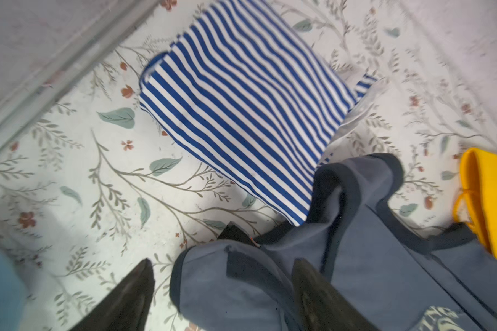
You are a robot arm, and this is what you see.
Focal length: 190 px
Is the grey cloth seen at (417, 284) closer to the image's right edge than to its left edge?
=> yes
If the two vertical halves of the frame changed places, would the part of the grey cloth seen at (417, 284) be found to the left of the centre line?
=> yes
